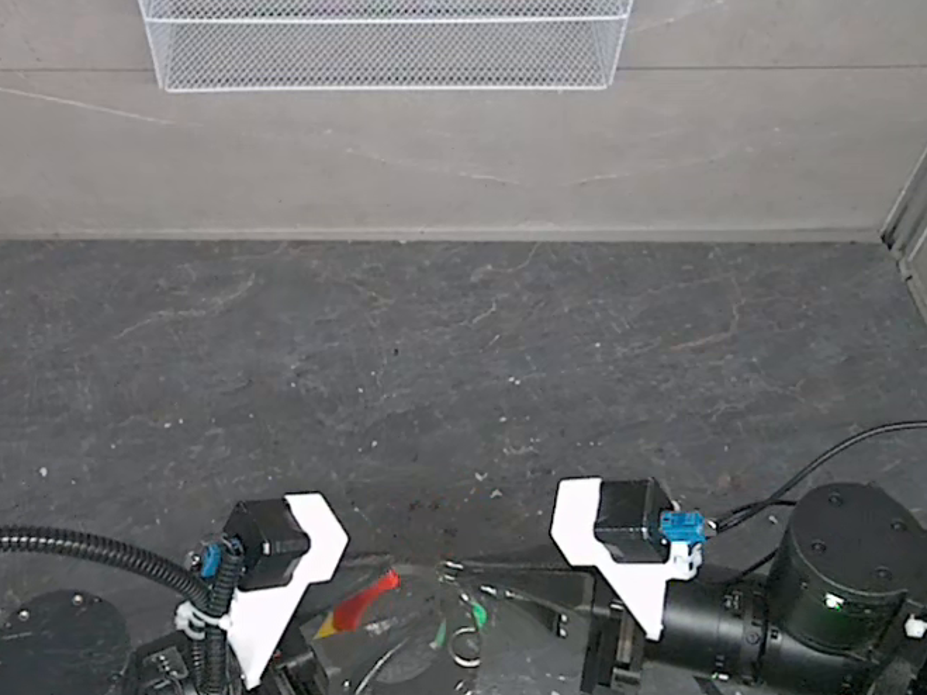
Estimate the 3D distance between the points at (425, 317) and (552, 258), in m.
0.180
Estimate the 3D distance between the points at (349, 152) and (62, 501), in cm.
49.2
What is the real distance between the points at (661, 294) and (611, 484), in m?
0.756
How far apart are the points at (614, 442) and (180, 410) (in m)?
0.451
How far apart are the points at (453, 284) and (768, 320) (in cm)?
35.7
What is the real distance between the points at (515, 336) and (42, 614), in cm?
77.9
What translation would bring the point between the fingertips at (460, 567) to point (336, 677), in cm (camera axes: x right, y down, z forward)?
-6.6, 3.4, -7.6
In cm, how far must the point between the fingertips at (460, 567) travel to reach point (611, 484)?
12.8
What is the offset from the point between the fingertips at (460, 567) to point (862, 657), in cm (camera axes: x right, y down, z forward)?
18.4, 2.5, -7.6
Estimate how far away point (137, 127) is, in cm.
114.6
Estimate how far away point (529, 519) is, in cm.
99.3
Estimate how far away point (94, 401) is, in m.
1.088
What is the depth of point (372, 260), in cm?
121.3
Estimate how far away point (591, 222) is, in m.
1.261
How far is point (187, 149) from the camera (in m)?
1.162
